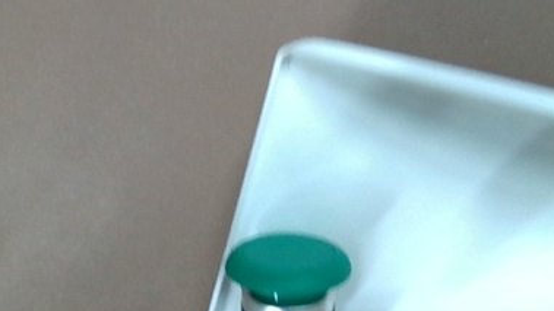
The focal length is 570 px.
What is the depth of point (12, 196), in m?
0.279
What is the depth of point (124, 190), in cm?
27.7
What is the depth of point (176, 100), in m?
0.268
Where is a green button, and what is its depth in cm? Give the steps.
Location: (287, 269)
Edges: (225, 269), (350, 269)
Size in the image = 350 - 225 = 125 px
Physical size ~ 4.2 cm
Distance from the camera = focal length * physical size / size in the image = 570 * 4.2 / 125 = 19.2 cm
